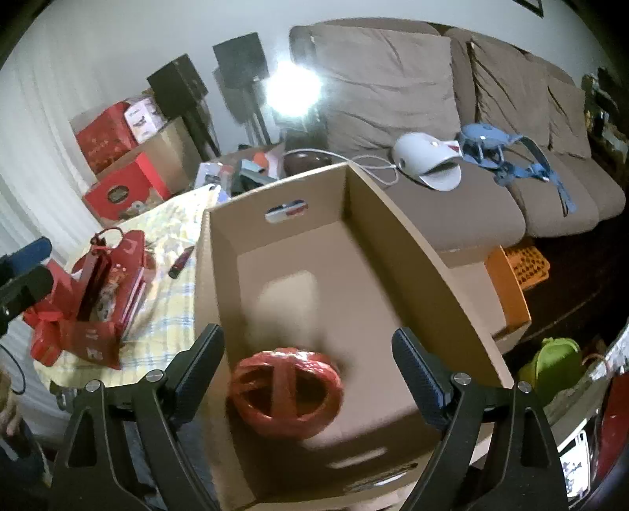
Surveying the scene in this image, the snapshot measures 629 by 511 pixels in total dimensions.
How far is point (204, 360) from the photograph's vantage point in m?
0.086

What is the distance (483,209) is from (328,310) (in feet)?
1.844

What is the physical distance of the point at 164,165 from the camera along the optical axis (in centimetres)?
76.8

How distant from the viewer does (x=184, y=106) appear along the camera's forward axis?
69.7 cm

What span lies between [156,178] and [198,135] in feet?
1.267

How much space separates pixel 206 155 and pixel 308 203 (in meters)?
0.980

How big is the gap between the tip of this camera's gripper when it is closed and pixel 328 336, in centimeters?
17.5

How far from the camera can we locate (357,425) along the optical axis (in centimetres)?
21.5

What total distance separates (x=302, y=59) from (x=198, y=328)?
106.8cm

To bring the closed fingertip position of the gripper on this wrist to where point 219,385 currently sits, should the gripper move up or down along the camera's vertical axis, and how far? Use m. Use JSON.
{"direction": "down", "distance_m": 0.081}

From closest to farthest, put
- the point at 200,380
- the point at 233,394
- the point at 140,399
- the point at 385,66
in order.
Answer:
the point at 140,399
the point at 200,380
the point at 233,394
the point at 385,66

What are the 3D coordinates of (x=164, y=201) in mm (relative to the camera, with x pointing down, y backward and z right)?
(-223, -804, -566)

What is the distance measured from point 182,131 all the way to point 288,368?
3.469ft

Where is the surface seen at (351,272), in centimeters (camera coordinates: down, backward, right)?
(2.1, -34.7, 6.3)

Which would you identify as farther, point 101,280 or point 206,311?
point 101,280

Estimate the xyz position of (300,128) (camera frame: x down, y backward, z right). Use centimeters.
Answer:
(-33.1, -55.0, -2.0)

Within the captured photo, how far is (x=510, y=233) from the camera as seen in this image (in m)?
0.526

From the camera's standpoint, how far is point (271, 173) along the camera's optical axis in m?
0.783

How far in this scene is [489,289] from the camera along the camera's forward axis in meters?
0.576

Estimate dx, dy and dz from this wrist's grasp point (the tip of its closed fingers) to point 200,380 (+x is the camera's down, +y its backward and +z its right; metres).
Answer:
(0.012, 0.049, -0.044)

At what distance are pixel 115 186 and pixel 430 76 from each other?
1269 mm

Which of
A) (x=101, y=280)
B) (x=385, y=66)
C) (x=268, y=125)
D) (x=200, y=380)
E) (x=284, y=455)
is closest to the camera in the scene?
(x=200, y=380)

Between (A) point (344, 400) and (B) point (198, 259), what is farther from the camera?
(B) point (198, 259)

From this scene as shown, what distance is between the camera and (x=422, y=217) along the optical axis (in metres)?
0.554

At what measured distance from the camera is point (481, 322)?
157 millimetres

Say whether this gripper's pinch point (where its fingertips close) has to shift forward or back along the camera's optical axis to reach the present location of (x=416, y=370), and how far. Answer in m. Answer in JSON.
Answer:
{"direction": "back", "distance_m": 0.048}

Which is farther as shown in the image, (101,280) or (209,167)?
(209,167)
